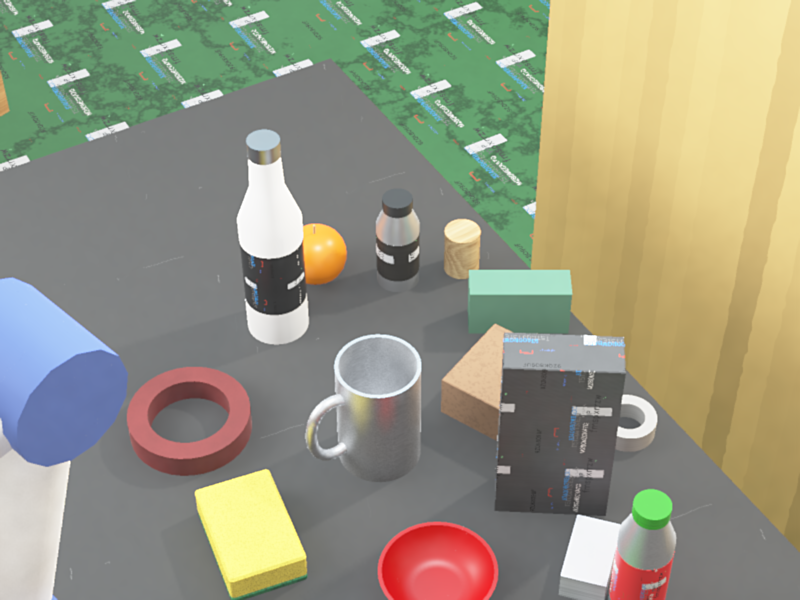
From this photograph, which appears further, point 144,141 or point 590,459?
point 144,141

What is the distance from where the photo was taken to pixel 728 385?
1980 mm

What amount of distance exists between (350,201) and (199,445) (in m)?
0.387

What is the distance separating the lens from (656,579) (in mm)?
1245

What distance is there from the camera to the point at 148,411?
143.6cm

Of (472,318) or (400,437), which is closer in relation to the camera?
(400,437)

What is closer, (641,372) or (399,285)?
(399,285)

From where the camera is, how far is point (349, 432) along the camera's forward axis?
1369 mm

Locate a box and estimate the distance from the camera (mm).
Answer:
(558,422), 1289 mm

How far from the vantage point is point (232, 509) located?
4.395 ft

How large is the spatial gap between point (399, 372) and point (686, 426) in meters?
0.821

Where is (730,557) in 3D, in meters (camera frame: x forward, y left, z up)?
(1.340, -0.285, -0.222)

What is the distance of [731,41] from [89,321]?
0.760m

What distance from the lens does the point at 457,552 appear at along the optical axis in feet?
4.371

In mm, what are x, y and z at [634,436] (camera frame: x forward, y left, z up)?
(1414, -213, -124)

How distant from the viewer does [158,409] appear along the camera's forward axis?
57.46 inches

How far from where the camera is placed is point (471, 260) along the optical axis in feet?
5.171

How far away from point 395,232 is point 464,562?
0.356m
